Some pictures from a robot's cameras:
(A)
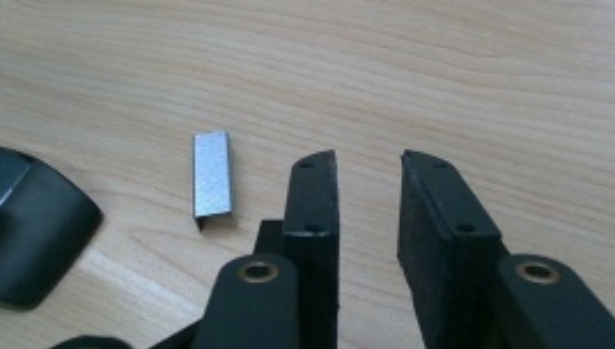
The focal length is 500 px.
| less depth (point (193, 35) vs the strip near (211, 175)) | strip near (211, 175) |
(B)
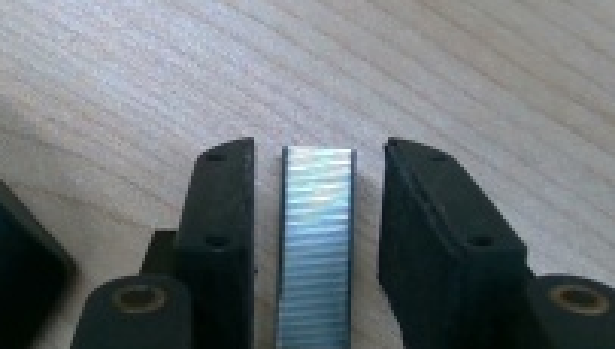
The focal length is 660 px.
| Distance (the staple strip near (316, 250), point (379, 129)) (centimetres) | 2.8 |
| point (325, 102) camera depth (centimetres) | 12.6 |
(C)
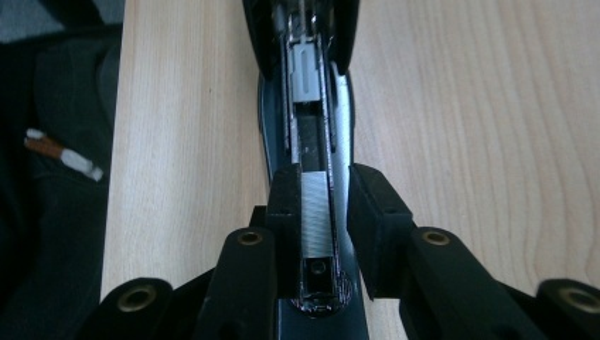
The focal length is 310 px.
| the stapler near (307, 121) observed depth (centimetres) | 13.5 |
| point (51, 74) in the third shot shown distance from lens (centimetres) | 28.0 |
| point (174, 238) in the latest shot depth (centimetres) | 16.7 |
